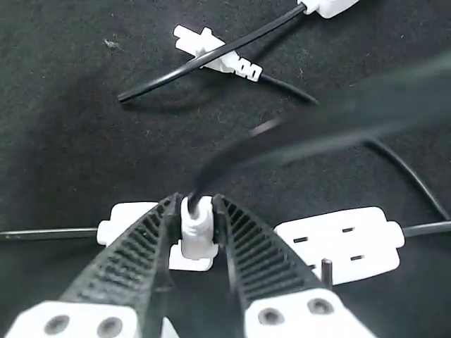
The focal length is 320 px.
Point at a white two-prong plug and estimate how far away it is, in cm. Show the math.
Position in the image: (196, 233)
Edges: (181, 228), (212, 227)
Span in the image = sqrt((212 - 181)^2 + (228 - 227)^2) = 31 px
Real span: about 1.2 cm
Distance from the camera = focal length * real span / span in the image = 320 * 1.2 / 31 = 12.4 cm
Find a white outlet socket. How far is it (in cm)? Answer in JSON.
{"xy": [125, 217], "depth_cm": 15.2}
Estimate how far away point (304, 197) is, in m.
0.164
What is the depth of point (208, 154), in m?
0.176
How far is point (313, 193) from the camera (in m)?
0.164
